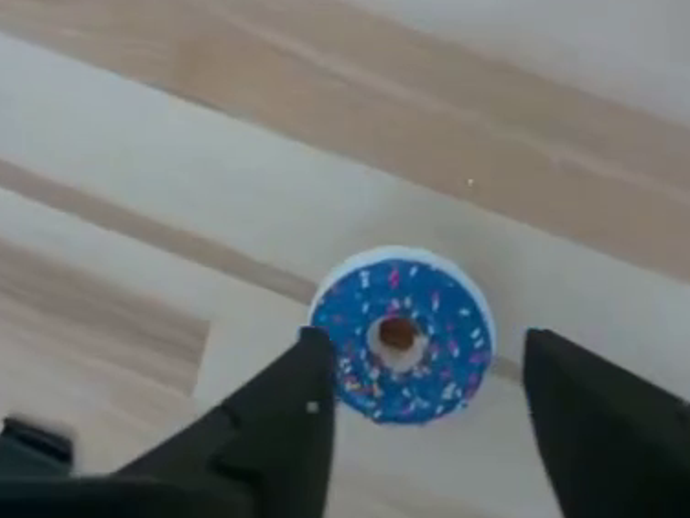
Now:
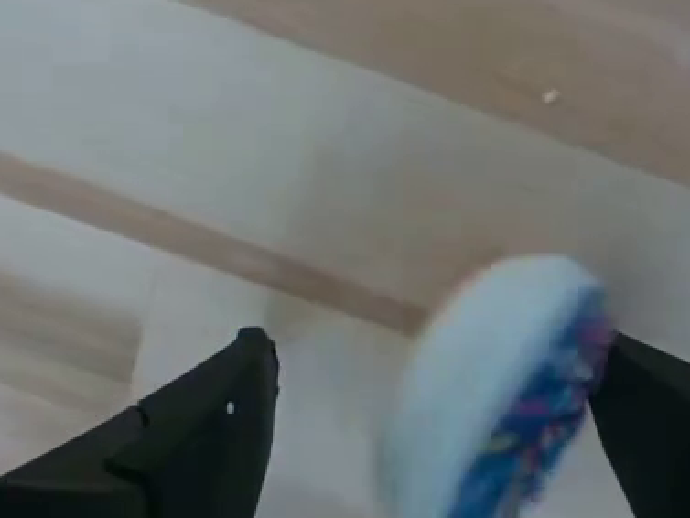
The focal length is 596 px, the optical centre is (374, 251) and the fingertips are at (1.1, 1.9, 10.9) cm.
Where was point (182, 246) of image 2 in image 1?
[226, 266]
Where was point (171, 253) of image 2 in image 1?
[220, 272]
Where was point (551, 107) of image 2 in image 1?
[473, 187]
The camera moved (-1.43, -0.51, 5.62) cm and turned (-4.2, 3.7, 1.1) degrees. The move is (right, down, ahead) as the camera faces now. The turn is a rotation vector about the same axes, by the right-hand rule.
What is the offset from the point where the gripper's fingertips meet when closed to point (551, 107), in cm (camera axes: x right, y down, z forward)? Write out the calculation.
Same point in image 1: (473, 187)
Lens distortion: small
Corrected for the turn = (473, 187) rotated by (4.2, -3.7, -1.1) degrees = (433, 142)
Shift in x = 433 - 551 = -118 px
Pixels from centre = 433 - 374 = 59 px
Depth = (focal length · move right - pixels from centre · move ahead) / shift = (596 · (-1.43) - 59 · 5.62) / (-118) = (-852.28 - 331.58) / (-118) = -1183.86 / (-118) = 10.0 cm
Right of the camera = (x - centre x) · depth / focal length = (551 - 374) · 10.0 / 596 = 3.0 cm
Down from the camera = (y - centre y) · depth / focal length = (107 - 251) · 10.0 / 596 = -2.4 cm
Offset = (right, down, depth) - fingertips = (3.0, -2.4, 10.0) - (1.1, 1.9, 10.9) = (1.9, -4.3, -0.9) cm
Would closing now pinch that exact spot? no
